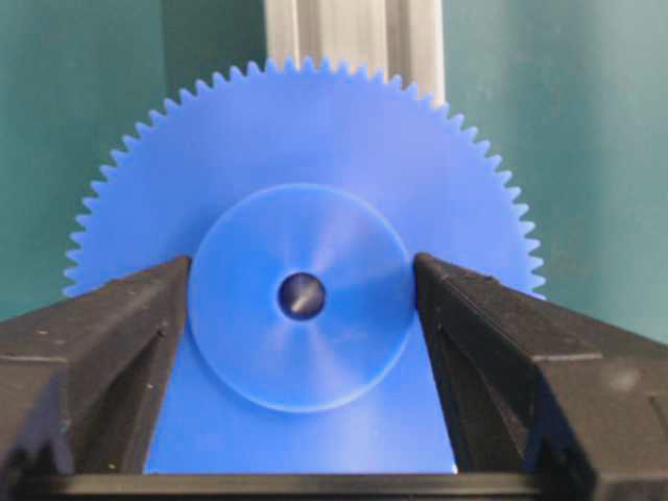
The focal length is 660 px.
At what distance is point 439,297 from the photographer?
0.140 metres

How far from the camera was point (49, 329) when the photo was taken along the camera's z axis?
111 mm

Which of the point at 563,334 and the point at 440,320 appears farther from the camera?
the point at 440,320

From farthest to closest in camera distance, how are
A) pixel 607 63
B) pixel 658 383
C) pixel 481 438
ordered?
1. pixel 607 63
2. pixel 481 438
3. pixel 658 383

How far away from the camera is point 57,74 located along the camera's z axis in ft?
0.785

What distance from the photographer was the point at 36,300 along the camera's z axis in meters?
0.245

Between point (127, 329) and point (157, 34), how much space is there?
145mm

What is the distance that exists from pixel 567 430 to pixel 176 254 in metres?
0.108

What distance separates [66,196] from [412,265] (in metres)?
0.142

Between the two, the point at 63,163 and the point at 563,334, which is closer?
the point at 563,334

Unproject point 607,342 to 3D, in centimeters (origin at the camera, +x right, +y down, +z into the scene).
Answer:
(4.3, 1.5, 9.9)

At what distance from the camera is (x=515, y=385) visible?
10.0 cm

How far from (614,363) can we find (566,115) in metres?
0.155

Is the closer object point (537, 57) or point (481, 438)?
point (481, 438)

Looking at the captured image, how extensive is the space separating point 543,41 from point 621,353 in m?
0.163

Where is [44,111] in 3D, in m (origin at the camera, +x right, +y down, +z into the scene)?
(-0.101, -0.049, 0.240)

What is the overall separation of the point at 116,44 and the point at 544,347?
19.5cm

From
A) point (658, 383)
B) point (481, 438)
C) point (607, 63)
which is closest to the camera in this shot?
point (658, 383)

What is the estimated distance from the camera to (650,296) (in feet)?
0.763

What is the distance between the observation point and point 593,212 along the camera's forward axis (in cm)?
23.1

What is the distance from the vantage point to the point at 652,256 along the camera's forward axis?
231 mm

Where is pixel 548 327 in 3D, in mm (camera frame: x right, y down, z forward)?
(36, 13, 106)

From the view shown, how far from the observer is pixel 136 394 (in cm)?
13.5
